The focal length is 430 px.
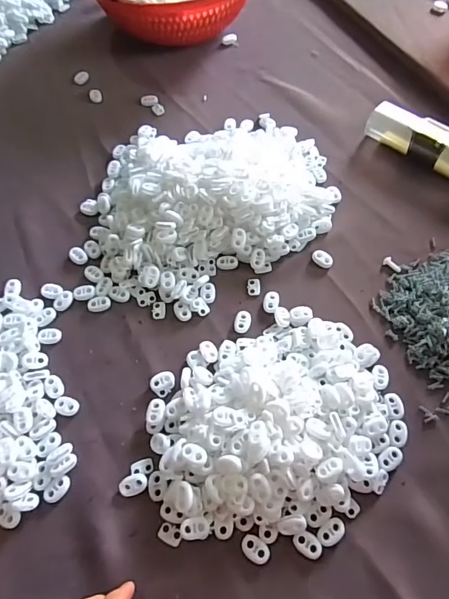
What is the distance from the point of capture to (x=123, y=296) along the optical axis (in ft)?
1.48

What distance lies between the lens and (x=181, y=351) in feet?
1.38

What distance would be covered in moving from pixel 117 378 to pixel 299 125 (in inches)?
15.10

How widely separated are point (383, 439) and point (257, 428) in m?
0.11

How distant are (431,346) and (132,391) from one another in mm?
281

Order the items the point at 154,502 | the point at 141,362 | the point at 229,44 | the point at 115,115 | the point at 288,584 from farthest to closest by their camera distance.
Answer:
1. the point at 229,44
2. the point at 115,115
3. the point at 141,362
4. the point at 154,502
5. the point at 288,584

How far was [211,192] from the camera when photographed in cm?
44.7

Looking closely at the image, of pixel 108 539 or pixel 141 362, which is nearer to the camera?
pixel 108 539

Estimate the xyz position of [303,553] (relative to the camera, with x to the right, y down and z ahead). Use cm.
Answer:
(6.1, 19.3, 33.8)

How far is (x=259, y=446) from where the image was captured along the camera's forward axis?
33.9cm

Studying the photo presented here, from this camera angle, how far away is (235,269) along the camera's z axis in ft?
1.50

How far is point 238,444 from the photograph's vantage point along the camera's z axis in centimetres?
35.2

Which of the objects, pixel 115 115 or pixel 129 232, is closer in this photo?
pixel 129 232

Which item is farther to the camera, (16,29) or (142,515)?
(16,29)

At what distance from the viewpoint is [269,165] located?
461 millimetres

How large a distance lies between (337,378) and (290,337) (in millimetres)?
57

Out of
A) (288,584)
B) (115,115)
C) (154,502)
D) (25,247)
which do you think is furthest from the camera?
(115,115)

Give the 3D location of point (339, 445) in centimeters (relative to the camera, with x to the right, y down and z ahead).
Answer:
(9.4, 11.9, 35.5)

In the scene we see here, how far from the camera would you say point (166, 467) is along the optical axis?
365 millimetres

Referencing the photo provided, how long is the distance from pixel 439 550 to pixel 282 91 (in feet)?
1.81

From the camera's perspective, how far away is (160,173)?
47.6 centimetres

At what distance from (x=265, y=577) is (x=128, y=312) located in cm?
25.9

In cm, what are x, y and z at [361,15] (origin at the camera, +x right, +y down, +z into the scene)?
(20.9, -43.2, 63.3)
